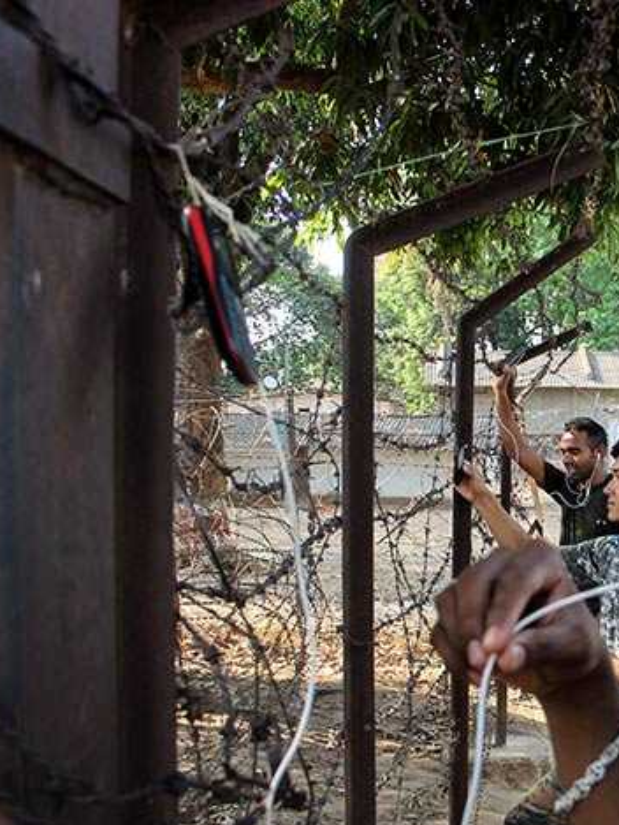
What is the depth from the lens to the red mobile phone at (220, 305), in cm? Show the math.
Opposite edges: (196, 203), (238, 382)
Physical span across the view ≈ 15.1 cm
Span in the image = √((238 - 196)² + (382 - 203)²) = 184 px
Focal length ≈ 1230 px
Depth = focal length · physical span / span in the image = 1230 · 15.1 / 184 = 100.9 cm
